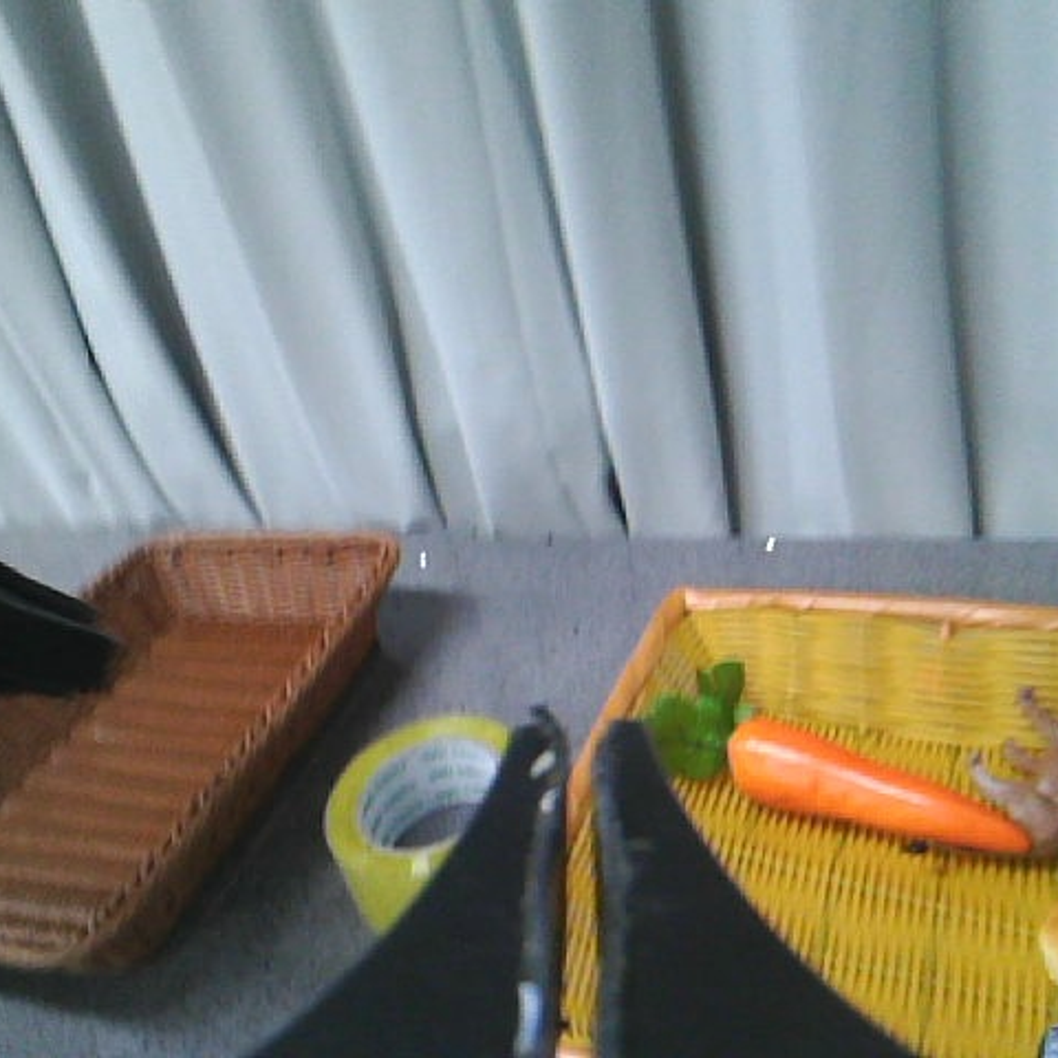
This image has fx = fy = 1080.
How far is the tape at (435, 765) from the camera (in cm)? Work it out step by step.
True size ≈ 11.4 cm
Edge pixels: (349, 889), (455, 714)
Apparent size = sqrt((455 - 349)^2 + (889 - 714)^2) = 205 px
Distance = focal length * true size / apparent size = 1080 * 11.4 / 205 = 60.1 cm
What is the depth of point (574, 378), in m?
0.733
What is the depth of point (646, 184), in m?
0.647
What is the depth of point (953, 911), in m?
0.471
